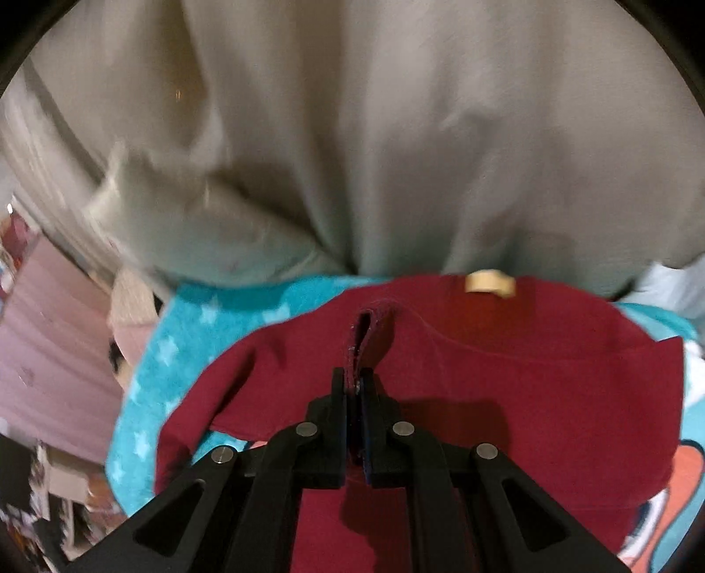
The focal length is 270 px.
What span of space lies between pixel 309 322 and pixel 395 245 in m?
0.14

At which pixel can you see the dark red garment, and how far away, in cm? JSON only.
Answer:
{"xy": [507, 375], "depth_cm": 19.0}

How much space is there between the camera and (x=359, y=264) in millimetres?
378

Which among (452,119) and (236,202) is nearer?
(452,119)

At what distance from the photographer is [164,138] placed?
0.23 m

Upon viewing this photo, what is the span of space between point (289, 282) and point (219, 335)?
13.1 centimetres

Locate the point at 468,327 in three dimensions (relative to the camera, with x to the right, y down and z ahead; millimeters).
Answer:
(108, 22, 225)

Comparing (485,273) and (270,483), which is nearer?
(270,483)

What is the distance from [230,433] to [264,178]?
28.9cm

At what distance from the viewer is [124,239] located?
23.9 cm

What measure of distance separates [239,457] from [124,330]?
4.158 ft

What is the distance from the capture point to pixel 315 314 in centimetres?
30.4

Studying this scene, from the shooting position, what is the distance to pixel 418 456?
64mm

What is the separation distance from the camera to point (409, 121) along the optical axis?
0.571ft

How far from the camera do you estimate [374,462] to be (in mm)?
68

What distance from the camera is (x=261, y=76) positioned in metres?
0.15

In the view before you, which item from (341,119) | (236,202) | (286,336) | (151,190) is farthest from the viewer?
(286,336)

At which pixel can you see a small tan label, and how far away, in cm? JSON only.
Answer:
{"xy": [490, 282], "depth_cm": 22.8}

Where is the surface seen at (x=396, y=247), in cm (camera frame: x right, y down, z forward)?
(5.9, -6.8, 32.5)
